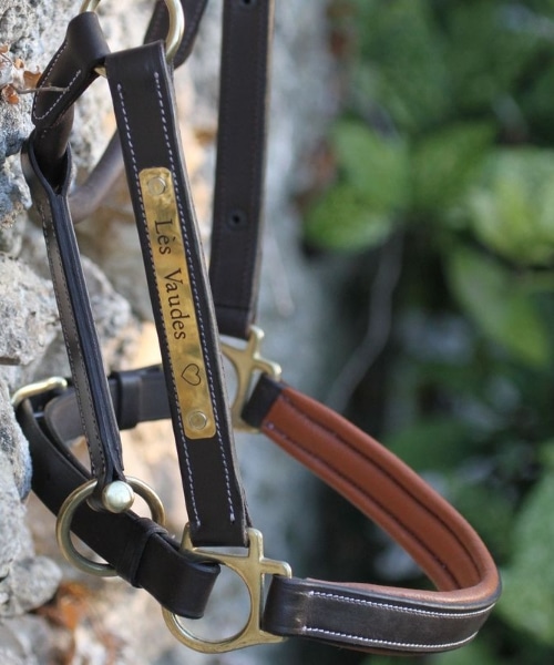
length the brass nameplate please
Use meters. roughly 0.117 meters
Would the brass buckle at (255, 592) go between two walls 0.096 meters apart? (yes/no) yes
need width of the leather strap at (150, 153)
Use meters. roughly 0.025 meters
